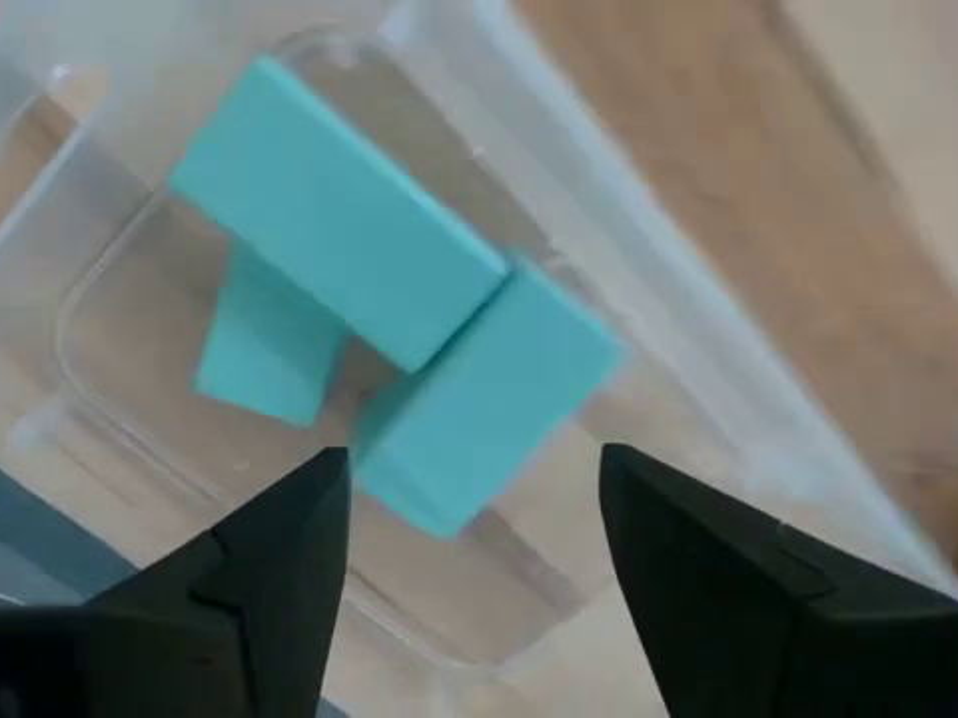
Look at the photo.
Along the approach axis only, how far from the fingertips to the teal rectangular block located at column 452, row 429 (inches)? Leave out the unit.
1.2
